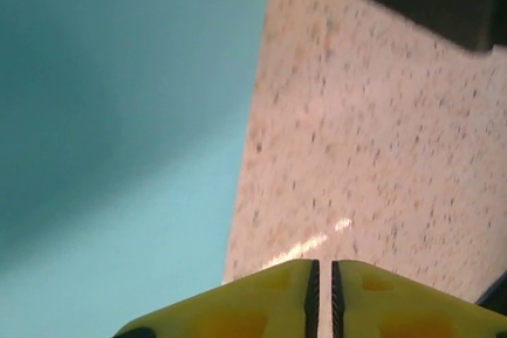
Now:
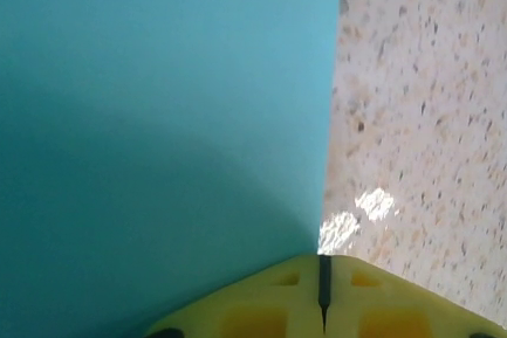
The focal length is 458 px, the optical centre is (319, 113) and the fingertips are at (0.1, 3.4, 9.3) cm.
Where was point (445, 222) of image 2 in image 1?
[336, 224]
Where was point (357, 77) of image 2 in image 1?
[256, 114]
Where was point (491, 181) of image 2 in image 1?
[381, 197]
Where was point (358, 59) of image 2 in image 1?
[257, 102]
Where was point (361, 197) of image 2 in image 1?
[259, 198]
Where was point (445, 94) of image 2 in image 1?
[333, 128]
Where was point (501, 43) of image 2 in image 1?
[387, 93]
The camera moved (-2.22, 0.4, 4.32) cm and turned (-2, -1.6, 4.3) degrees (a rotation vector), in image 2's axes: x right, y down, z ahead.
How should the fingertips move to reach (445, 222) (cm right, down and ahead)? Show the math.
In image 1: (336, 224)
Lens distortion: small
Without the rotation = (336, 224) rotated by (2, 1.6, -4.3) degrees = (356, 205)
Shift in x = 356 − 445 = -89 px
Pixels from centre = 356 − 319 = 37 px
Depth = (focal length × move right − pixels from centre × move ahead) ÷ shift = (458 × (-2.22) − 37 × 4.32) ÷ (-89) = (-1016.76 − 159.84) ÷ (-89) = -1176.6 ÷ (-89) = 13.2 cm
Right of the camera = (x − centre x) × depth ÷ focal length = (445 − 319) × 13.2 ÷ 458 = 3.6 cm
Down from the camera = (y − centre y) × depth ÷ focal length = (222 − 113) × 13.2 ÷ 458 = 3.1 cm
Offset = (right, down, depth) − fingertips = (3.6, 3.1, 13.2) − (0.1, 3.4, 9.3) = (3.5, -0.3, 3.9) cm
Between the fingers? no
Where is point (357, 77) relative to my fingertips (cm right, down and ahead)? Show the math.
In image 1: (256, 114)
Lens distortion: small
Without the rotation = (256, 114) rotated by (2, 1.6, -4.3) degrees = (269, 102)
Shift in x = 269 − 357 = -88 px
Pixels from centre = 269 − 319 = -50 px
Depth = (focal length × move right − pixels from centre × move ahead) ÷ shift = (458 × (-2.22) − (-50) × 4.32) ÷ (-88) = (-1016.76 − (-216)) ÷ (-88) = -800.76 ÷ (-88) = 9.1 cm
Right of the camera = (x − centre x) × depth ÷ focal length = (357 − 319) × 9.1 ÷ 458 = 0.8 cm
Down from the camera = (y − centre y) × depth ÷ focal length = (77 − 113) × 9.1 ÷ 458 = -0.7 cm
Offset = (right, down, depth) − fingertips = (0.8, -0.7, 9.1) − (0.1, 3.4, 9.3) = (0.7, -4.1, -0.2) cm
Between the fingers? no
